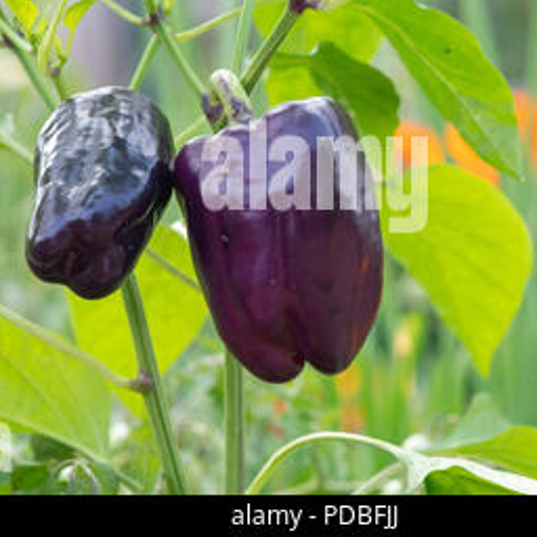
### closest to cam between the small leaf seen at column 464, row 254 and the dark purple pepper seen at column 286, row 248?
dark purple pepper

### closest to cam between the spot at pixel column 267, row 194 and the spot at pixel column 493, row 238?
spot at pixel column 267, row 194

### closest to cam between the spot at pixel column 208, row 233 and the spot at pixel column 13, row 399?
spot at pixel column 208, row 233

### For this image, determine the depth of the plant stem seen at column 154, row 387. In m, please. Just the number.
0.656

